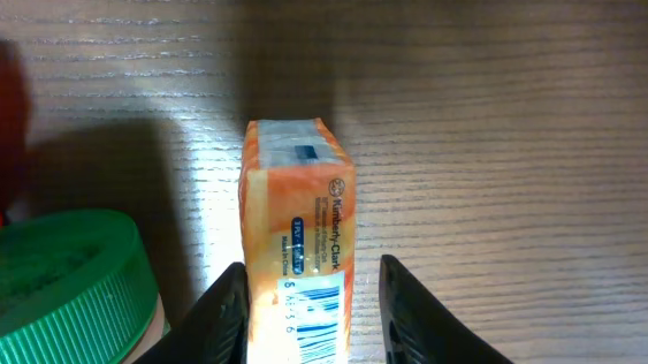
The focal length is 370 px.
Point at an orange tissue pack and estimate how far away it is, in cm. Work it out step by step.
Position in the image: (297, 179)
Endpoints: (243, 241), (353, 241)
Size in the image = 353 - 243 = 110 px
Actual size ~ 2.5 cm
Depth = focal length * actual size / size in the image = 370 * 2.5 / 110 = 8.4 cm
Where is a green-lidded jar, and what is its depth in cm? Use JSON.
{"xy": [51, 300], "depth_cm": 8.5}
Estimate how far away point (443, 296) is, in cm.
15.8
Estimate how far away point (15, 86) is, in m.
0.115
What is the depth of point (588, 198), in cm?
15.1
